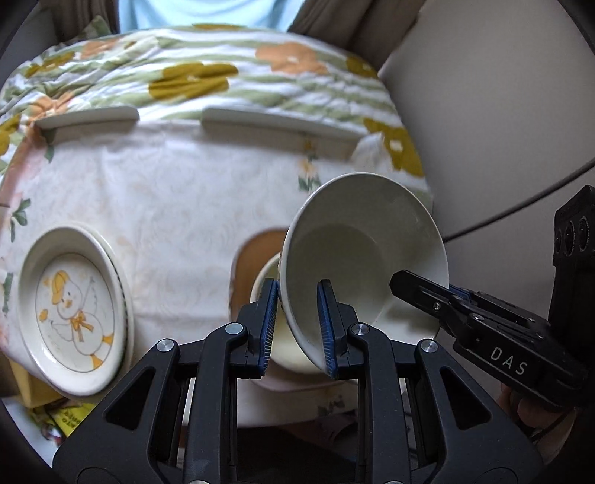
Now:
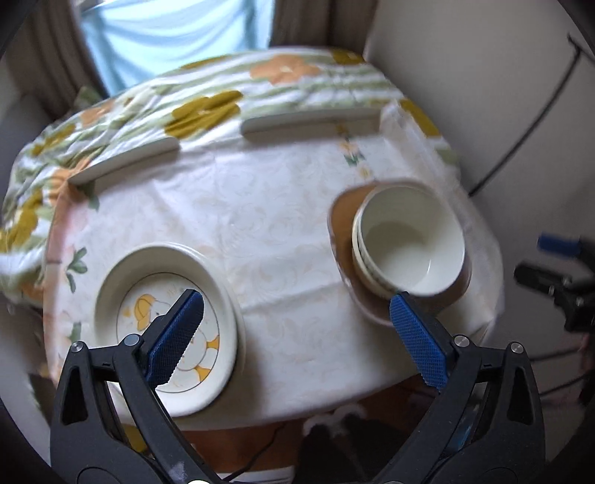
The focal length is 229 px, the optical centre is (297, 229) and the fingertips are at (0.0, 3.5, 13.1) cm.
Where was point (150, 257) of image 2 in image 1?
[69, 237]
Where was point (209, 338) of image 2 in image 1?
[105, 332]
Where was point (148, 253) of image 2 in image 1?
[68, 234]
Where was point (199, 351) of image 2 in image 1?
[95, 341]
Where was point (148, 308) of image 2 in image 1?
[62, 285]
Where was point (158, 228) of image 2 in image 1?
[91, 202]
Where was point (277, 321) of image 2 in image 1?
[170, 335]
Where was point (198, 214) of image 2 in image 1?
[128, 200]
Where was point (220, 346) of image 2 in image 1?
[113, 344]
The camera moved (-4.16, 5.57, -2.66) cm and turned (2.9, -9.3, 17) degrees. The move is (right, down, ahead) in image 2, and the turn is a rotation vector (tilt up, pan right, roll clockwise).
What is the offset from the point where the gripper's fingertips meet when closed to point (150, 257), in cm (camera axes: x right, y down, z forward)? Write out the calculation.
In image 1: (69, 237)
Lens distortion: too large to triangulate
Depth ≈ 22.4 cm
Right of the camera ≈ -17.0 cm
Down from the camera ≈ 3.2 cm
Offset = (right, down, depth) − fingertips = (-17.0, 3.2, 22.4) − (0.0, 3.5, 13.1) = (-17.0, -0.3, 9.3) cm
Between the fingers? no
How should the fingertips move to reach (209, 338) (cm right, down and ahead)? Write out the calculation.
In image 1: (105, 332)
Lens distortion: too large to triangulate
Depth ≈ 20.8 cm
Right of the camera ≈ -9.2 cm
Down from the camera ≈ 11.4 cm
Offset = (right, down, depth) − fingertips = (-9.2, 11.4, 20.8) − (0.0, 3.5, 13.1) = (-9.2, 7.9, 7.7) cm
Between the fingers? no
